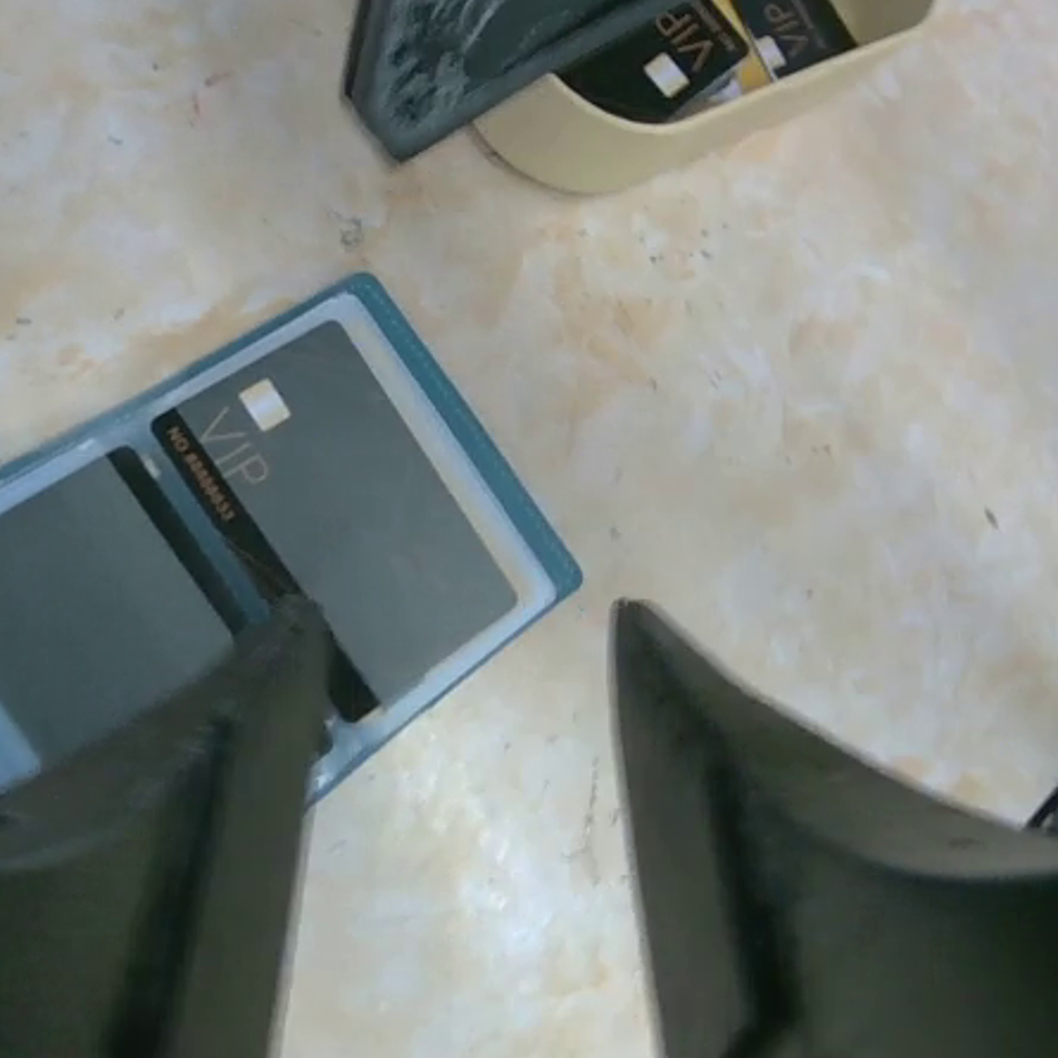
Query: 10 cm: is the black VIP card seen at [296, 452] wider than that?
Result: No.
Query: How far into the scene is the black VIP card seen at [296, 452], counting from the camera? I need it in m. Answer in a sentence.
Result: Looking through the camera, the black VIP card seen at [296, 452] is about 0.245 m away.
